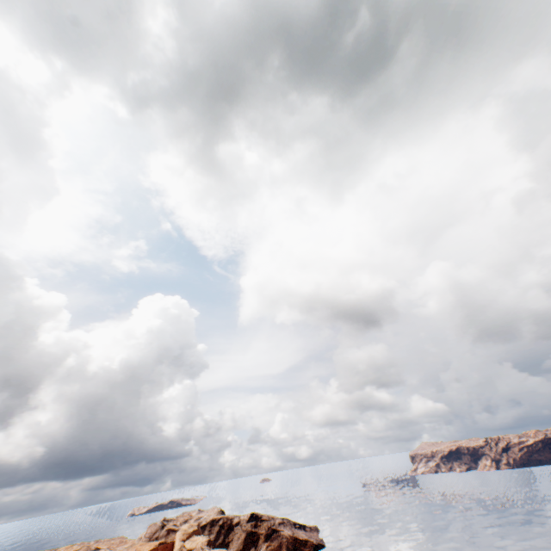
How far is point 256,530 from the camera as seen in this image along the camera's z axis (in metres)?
79.9

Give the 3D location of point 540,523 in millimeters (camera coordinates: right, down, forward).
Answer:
(66965, 62828, 69688)

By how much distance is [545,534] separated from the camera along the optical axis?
2500 inches

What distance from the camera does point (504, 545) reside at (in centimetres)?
6116

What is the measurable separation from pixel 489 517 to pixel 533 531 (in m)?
16.3

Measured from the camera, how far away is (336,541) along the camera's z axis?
261 feet

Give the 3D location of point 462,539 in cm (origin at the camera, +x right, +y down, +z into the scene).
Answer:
(4605, 6489, 6775)

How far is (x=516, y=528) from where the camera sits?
69.3 metres

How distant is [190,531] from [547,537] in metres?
86.0

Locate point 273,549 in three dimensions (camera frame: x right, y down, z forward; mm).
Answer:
(-592, 75395, 75750)

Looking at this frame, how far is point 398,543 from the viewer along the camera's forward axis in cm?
7131

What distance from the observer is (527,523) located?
7156 centimetres

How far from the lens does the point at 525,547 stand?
5853 cm

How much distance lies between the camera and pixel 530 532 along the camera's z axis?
65.6 metres
